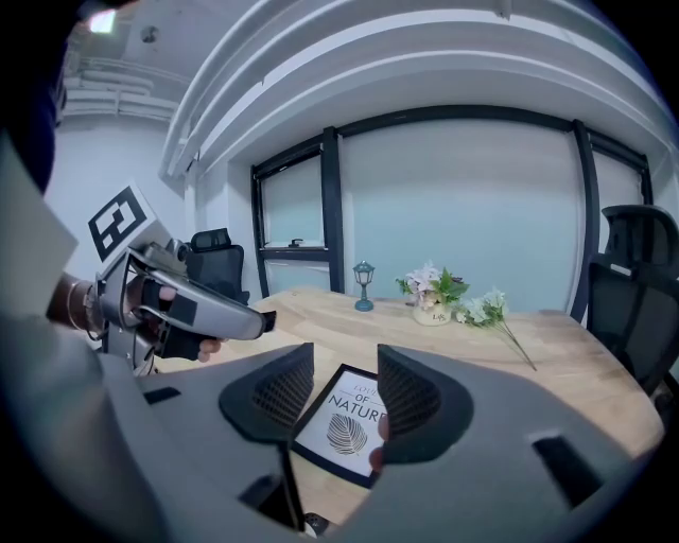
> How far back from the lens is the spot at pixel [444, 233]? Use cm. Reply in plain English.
It's 80.2 cm away.
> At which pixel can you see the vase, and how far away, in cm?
[432, 314], 43.9 cm
